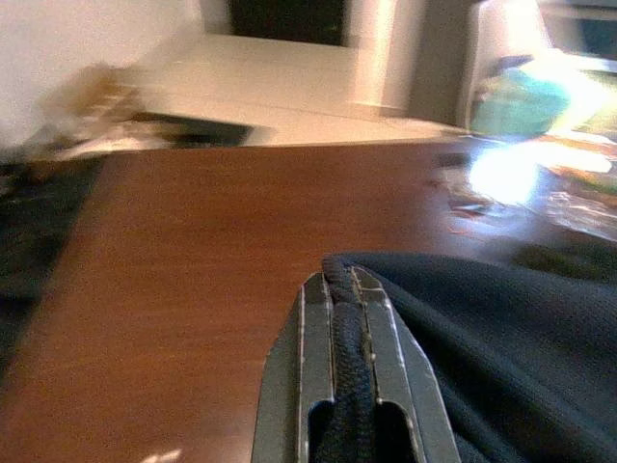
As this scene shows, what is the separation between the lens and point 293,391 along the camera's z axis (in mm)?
69

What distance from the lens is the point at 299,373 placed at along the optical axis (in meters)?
0.071

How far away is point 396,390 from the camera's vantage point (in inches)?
2.58

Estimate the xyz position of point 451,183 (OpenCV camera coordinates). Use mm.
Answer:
(225, -71, 624)

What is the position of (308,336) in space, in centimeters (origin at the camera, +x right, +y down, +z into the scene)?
(0.0, 2.1, 7.7)

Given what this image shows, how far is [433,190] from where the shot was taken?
0.615 metres

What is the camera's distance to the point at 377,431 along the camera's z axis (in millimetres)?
66

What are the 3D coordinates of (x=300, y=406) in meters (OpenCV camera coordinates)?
(-0.002, 0.030, 0.065)

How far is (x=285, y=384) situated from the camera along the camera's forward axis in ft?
0.231

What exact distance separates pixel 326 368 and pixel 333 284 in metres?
0.031

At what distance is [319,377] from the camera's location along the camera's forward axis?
0.069 metres

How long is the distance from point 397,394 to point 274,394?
0.021 m

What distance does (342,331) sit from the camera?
7.8cm

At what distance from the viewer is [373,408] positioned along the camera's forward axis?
66mm
